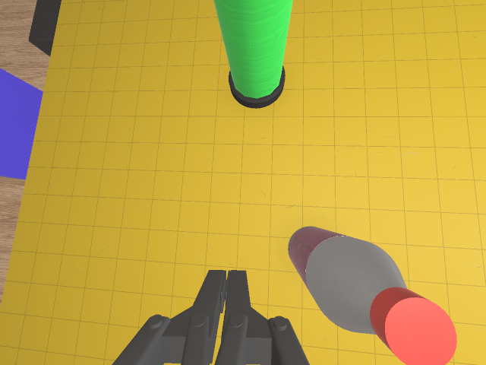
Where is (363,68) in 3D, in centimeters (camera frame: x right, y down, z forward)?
(19.3, -18.2, 32.3)

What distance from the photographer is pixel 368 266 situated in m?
0.129

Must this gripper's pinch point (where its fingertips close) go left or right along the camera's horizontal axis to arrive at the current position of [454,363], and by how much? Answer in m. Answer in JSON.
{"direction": "right", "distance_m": 0.277}

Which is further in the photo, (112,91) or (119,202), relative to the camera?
(112,91)

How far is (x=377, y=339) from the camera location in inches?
10.55

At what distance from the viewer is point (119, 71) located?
0.365m

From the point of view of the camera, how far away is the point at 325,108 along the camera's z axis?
31.9 cm

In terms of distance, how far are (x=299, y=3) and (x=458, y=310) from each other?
0.519 m

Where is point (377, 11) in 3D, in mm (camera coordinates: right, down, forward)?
(222, -283, 335)

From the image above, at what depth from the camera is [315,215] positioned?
0.978 ft

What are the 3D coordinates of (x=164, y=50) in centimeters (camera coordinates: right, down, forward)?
(-14.0, -23.6, 36.2)

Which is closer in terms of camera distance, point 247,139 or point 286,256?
point 286,256

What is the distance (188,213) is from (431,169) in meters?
0.364

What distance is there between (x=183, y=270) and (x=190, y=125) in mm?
229

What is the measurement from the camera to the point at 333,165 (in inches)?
12.03

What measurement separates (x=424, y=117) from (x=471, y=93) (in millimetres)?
77

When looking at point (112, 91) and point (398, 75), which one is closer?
point (398, 75)

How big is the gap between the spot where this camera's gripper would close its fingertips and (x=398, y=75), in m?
0.393

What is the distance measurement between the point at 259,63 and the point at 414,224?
0.301 m

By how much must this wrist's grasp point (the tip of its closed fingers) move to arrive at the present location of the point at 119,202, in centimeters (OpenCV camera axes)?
(-19.3, -1.8, 22.3)

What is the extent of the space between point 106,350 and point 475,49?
2.357 feet

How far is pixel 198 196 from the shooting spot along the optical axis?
1.044 ft

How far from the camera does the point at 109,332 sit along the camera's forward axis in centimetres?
30.1

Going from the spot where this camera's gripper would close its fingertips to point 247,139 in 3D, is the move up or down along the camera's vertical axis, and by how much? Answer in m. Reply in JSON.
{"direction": "up", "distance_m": 0.120}

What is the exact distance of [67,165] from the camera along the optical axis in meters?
0.347
